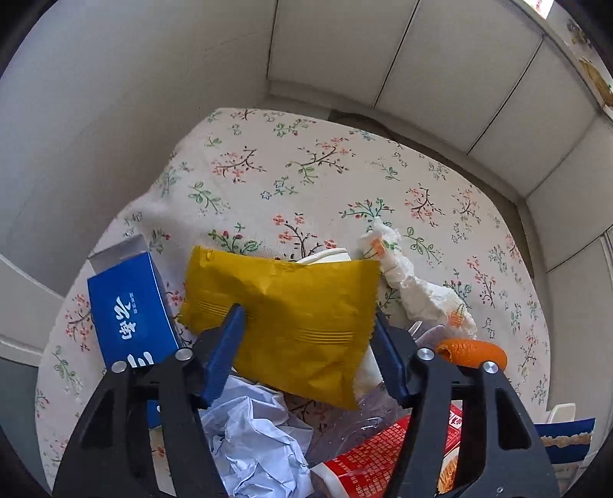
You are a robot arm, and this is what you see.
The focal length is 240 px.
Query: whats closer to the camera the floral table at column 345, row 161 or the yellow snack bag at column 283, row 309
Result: the yellow snack bag
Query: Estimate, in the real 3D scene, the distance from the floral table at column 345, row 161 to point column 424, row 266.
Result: 13.3 cm
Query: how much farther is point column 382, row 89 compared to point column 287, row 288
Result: 51.2 cm
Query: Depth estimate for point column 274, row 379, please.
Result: 10.9 cm
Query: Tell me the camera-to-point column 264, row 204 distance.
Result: 19.8 cm
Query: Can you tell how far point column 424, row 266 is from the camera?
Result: 19.4 cm
